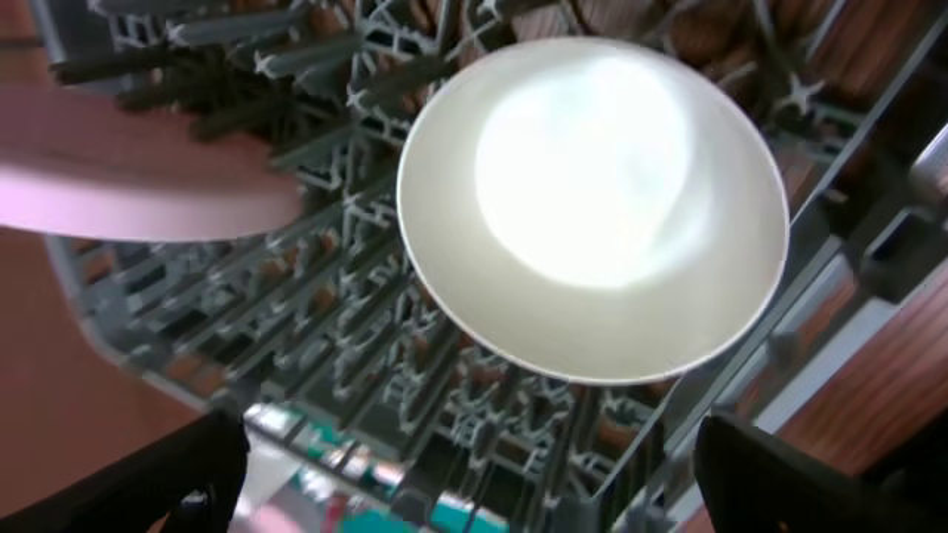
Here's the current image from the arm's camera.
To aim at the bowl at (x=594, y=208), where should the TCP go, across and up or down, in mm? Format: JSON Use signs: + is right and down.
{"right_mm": 48, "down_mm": -13}
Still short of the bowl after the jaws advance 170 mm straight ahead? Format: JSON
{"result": false}
